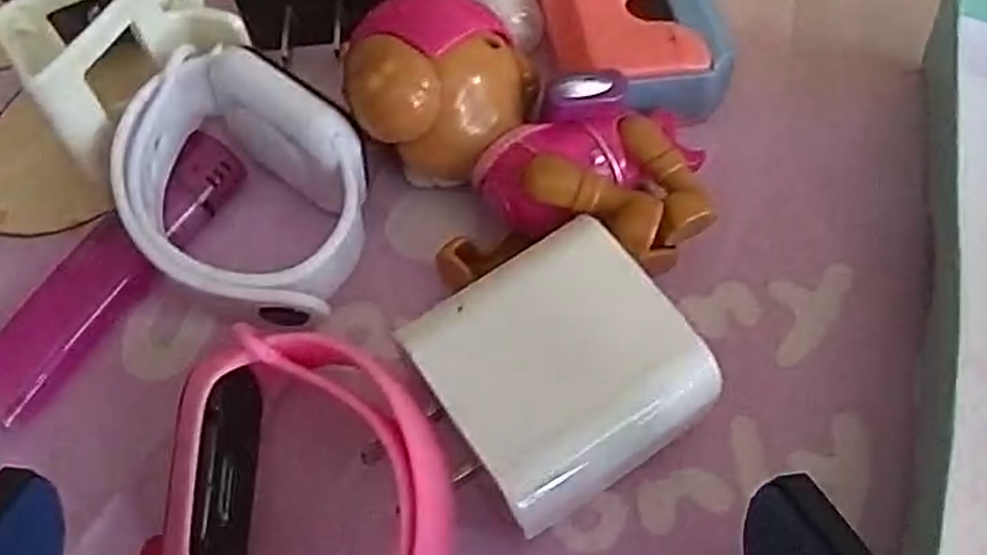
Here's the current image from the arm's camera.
**Question:** What's the minimum gripper opening that fits around the white charger? (Unit: cm) Roughly is fine. Don't use digits.
**Answer:** Four centimetres.

**Question:** Please report the distance between the lens and the white charger. (Unit: cm) Roughly is fine. Don't use digits.
**Answer:** Thirteen centimetres.

